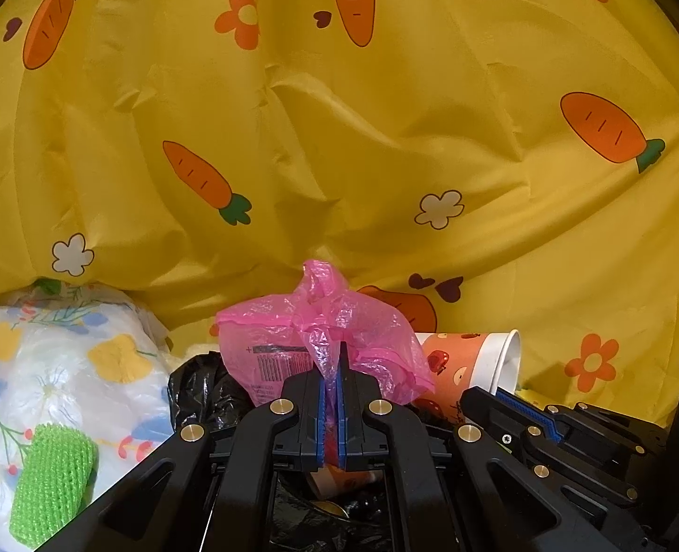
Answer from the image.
Quick check: how far is the surface at (158, 385) from the surface at (409, 128) in centimeters? Use a full sentence.
Answer: Between the surface at (158, 385) and the surface at (409, 128), the distance is 38.2 cm.
Quick check: how far is the surface at (512, 242) from the surface at (364, 142) in centimeters? Use a full sentence.
Answer: Between the surface at (512, 242) and the surface at (364, 142), the distance is 21.7 cm.
Quick check: how far is the surface at (149, 414) from the surface at (404, 508) in centimeters? Use a full sentence.
Answer: Between the surface at (149, 414) and the surface at (404, 508), the distance is 25.0 cm.
Say whether the surface at (512, 242) is located less than 40 cm from the camera that shot this.
Answer: yep
Is the surface at (404, 508) further back in the scene than the surface at (364, 142)?
Answer: nope
